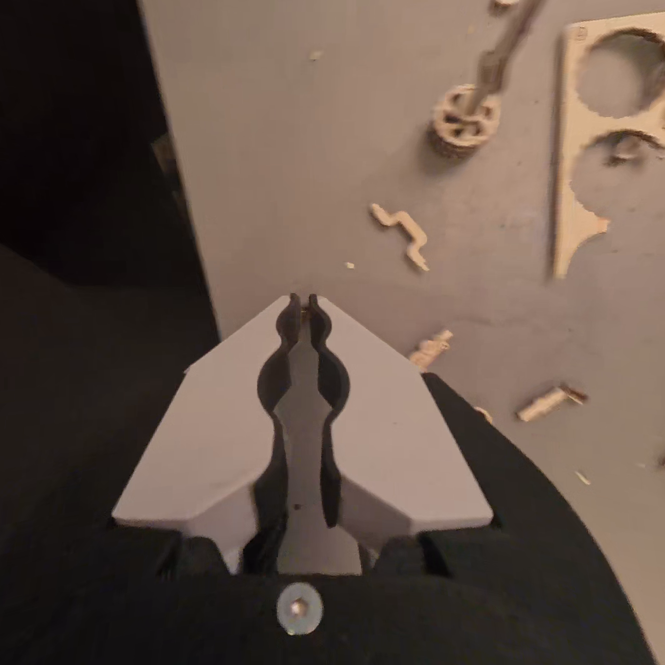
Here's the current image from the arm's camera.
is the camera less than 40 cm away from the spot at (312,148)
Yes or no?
yes
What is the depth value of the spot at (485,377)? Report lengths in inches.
Its depth is about 6 in.
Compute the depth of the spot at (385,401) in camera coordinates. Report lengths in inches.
Close to 3 in.
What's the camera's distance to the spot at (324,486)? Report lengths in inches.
The depth is 3 in.
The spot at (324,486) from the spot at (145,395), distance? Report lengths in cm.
Somewhere around 12 cm.
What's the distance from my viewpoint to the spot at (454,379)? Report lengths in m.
About 0.16 m from the camera.
